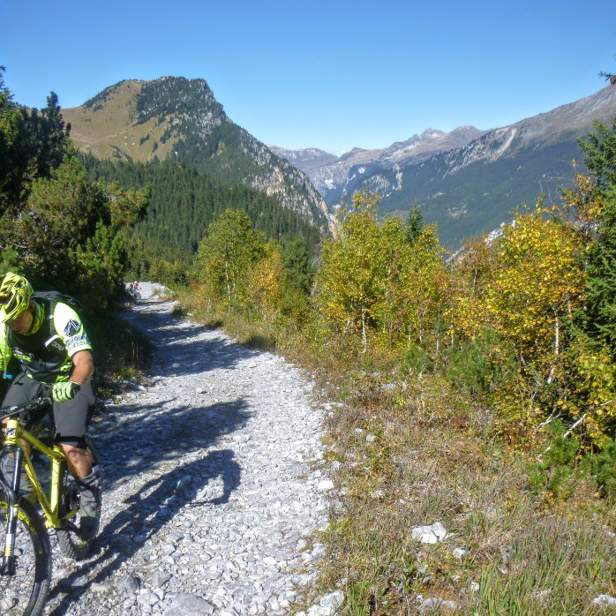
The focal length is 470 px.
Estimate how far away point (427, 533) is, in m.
4.793
